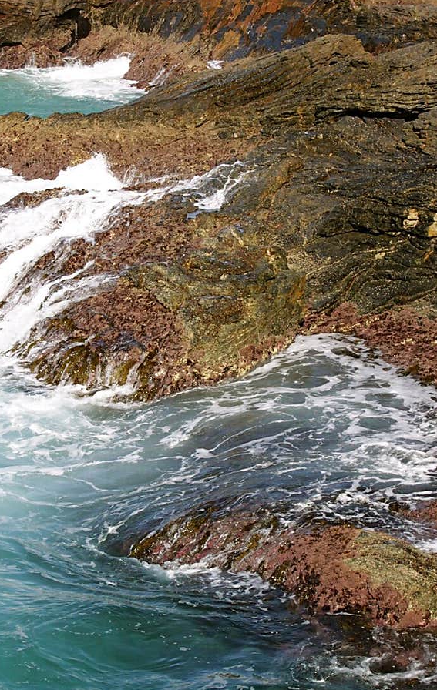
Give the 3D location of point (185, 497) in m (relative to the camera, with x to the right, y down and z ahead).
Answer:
(-0.27, 1.23, 8.46)

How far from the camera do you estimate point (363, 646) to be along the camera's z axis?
6621mm

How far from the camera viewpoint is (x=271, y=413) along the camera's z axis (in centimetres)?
992

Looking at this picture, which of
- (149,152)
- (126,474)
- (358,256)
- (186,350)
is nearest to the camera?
(126,474)

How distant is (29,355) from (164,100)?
803cm

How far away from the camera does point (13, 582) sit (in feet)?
24.6

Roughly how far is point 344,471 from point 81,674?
3.01 meters

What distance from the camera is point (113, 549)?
7.94 meters

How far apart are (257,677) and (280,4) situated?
22568 mm

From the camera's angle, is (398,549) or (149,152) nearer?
(398,549)

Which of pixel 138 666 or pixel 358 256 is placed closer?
pixel 138 666

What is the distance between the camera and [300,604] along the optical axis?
712cm

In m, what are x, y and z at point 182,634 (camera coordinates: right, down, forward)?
(-0.24, 1.92, 6.88)

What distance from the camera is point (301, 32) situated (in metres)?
25.4

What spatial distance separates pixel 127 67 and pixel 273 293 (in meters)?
17.9

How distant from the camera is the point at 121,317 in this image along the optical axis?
11217 millimetres

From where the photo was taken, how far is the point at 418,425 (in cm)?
958

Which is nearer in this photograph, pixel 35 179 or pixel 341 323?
pixel 341 323

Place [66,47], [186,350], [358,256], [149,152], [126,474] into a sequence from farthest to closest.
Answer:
[66,47]
[149,152]
[358,256]
[186,350]
[126,474]

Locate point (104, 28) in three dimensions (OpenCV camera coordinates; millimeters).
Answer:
(-3170, -8791, 29289)

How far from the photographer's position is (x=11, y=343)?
11633mm

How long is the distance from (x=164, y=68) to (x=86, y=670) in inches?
869

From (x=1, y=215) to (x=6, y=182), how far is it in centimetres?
217
